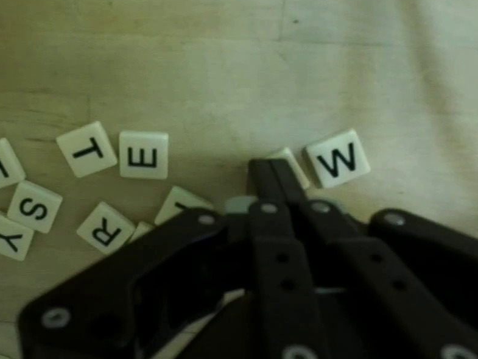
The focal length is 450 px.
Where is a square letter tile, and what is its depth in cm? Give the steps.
Pixel: (86, 146)
Endpoints: (66, 159), (109, 141)
Span in the image = sqrt((109 - 66)^2 + (159 - 141)^2) = 47 px
Real span: about 1.9 cm
Distance = focal length * real span / span in the image = 450 * 1.9 / 47 = 18.2 cm
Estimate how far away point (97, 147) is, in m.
0.175
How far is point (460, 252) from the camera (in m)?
0.105
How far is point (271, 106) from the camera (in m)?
0.165
